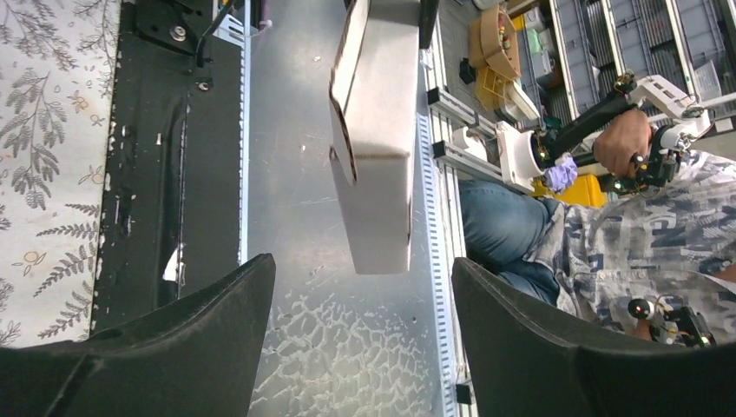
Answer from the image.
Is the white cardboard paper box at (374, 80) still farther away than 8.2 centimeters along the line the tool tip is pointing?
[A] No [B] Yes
[A]
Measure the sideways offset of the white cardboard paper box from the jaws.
0.4 centimeters right
